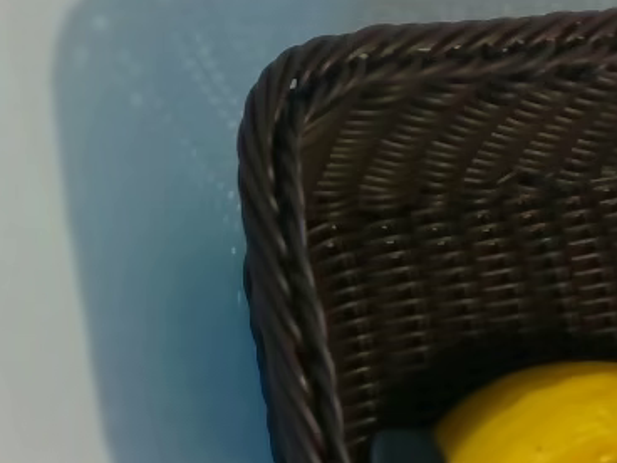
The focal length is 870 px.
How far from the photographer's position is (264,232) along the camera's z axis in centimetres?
24.2

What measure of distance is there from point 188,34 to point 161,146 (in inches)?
1.89

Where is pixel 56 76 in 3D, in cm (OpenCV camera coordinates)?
(-9.4, -5.8, 31.7)

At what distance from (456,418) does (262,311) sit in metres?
0.12

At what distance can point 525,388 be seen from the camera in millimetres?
334

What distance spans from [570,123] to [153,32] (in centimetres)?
16.5

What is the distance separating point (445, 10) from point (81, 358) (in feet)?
0.72

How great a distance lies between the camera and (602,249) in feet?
1.29

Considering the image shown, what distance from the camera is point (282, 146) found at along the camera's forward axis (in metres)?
0.25

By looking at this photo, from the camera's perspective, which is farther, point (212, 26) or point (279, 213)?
point (212, 26)

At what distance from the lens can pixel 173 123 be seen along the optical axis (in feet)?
1.09

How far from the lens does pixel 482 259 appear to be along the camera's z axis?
36.9 centimetres

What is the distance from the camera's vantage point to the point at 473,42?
273 millimetres

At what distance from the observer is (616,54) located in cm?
29.4

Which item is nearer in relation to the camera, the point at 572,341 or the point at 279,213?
the point at 279,213

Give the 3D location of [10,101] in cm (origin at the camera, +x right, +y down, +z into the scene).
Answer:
(-10.8, -4.7, 30.9)

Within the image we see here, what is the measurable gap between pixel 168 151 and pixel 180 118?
0.57 inches

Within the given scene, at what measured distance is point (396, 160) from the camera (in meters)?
0.33

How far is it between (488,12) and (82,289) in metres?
0.23

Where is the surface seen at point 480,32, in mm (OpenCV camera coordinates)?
(54, -62, 273)
